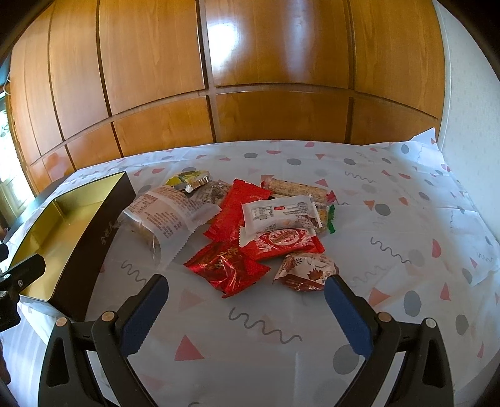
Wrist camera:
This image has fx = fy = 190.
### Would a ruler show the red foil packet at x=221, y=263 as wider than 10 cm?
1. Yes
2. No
2

